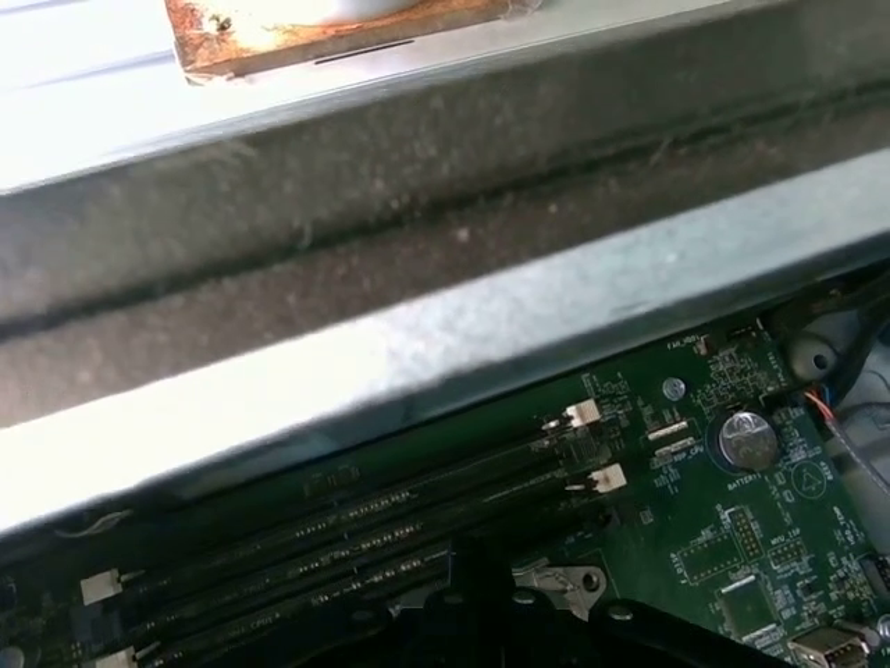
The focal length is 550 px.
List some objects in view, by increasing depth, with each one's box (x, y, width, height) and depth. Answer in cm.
1. silver metal frame: [0, 150, 890, 382]; 3.2 cm
2. black memory slot: [136, 472, 422, 170]; 16.1 cm
3. black memory slot: [146, 475, 417, 192]; 16.4 cm
4. black memory slot: [121, 444, 434, 170]; 16.6 cm
5. black cable: [823, 415, 67, 82]; 17.0 cm
6. rusty copper block: [165, 0, 347, 79]; 22.1 cm
7. silver metal frame: [0, 0, 782, 195]; 22.3 cm

